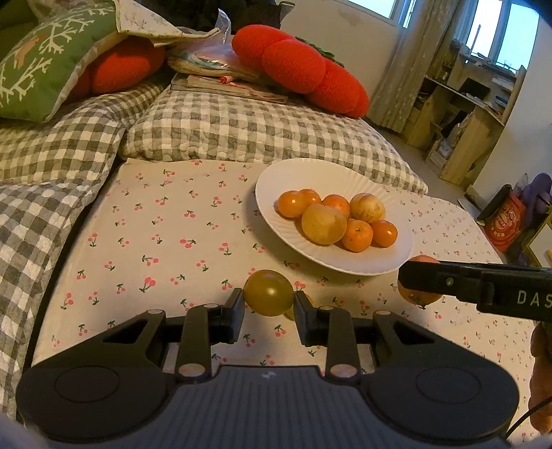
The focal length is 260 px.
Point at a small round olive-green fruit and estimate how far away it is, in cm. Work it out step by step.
Location: (268, 293)
Endpoints: (258, 313), (280, 273)
Size in the image = sqrt((280 - 258)^2 + (313 - 273)^2) = 46 px
Real size: about 2.7 cm
Depth = focal length * real size / size in the image = 260 * 2.7 / 46 = 15.3 cm
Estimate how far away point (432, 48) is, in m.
1.47
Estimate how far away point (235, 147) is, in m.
0.38
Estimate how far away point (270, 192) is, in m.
0.31
